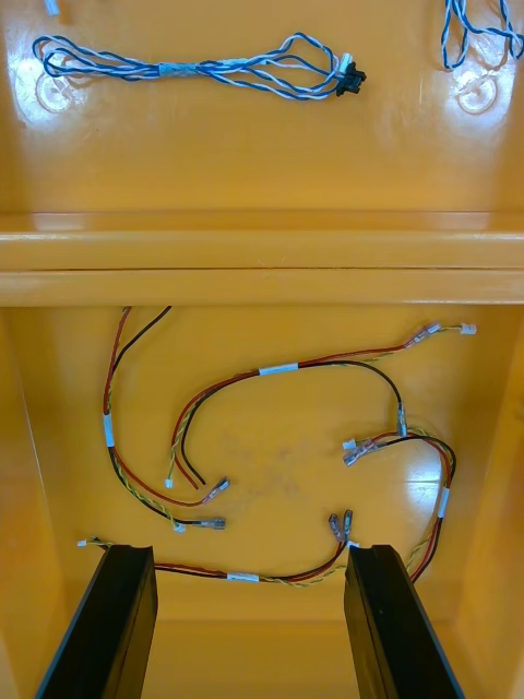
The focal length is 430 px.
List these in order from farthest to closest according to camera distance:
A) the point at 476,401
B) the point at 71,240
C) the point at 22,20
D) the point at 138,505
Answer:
the point at 138,505
the point at 476,401
the point at 22,20
the point at 71,240

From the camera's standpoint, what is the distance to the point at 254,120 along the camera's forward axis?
0.216 m

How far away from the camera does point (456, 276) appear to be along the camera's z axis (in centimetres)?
18.2

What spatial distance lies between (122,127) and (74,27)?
1.83 inches

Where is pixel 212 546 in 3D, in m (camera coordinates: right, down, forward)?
(-0.029, 0.143, 0.311)

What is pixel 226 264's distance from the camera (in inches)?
7.09

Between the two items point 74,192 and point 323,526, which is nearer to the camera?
point 74,192

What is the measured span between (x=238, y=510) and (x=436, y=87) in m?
0.277

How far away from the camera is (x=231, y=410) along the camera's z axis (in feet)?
0.896

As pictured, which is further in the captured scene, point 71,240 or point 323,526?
point 323,526

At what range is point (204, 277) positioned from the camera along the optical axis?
181 mm

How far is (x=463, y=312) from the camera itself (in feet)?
0.827

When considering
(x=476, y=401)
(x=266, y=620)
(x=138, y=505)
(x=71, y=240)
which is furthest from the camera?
(x=266, y=620)

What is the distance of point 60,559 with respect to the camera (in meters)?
0.315

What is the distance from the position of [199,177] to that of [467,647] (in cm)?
38.5

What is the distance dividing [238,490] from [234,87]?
0.241 m

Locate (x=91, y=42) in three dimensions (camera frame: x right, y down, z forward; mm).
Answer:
(-77, -148, 204)

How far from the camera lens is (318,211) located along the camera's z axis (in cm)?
23.1

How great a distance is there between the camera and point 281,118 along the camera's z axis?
0.709 ft

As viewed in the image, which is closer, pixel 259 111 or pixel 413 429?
pixel 259 111

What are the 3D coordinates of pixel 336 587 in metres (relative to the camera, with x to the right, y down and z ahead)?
(0.064, 0.181, 0.325)

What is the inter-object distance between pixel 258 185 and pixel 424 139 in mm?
88
